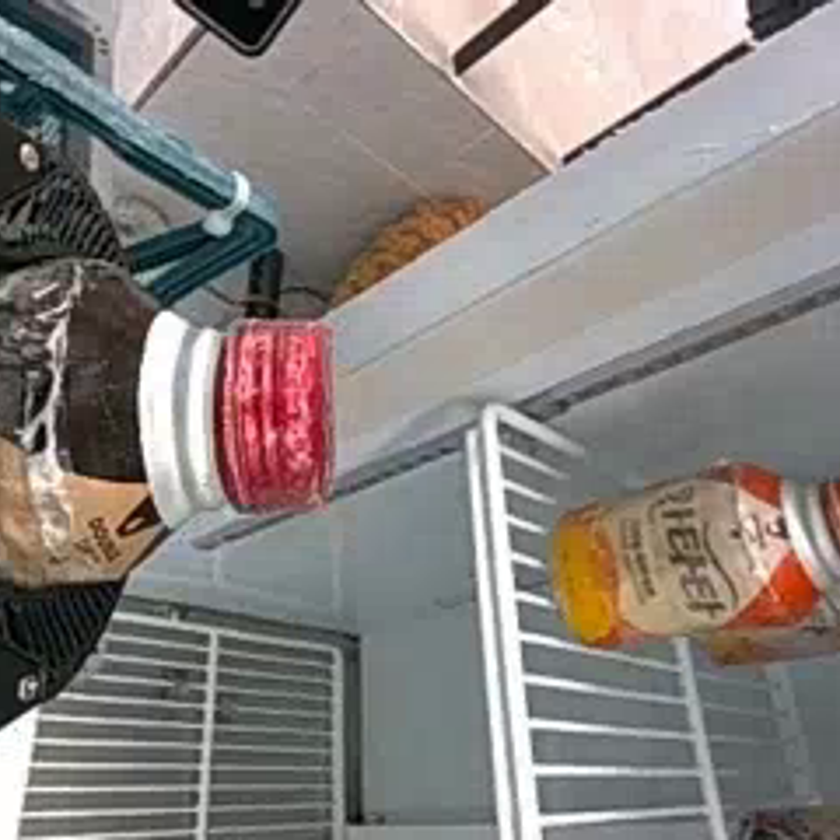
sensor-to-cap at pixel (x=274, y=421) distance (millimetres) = 146
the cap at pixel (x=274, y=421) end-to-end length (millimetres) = 38
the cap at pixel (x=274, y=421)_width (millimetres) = 22
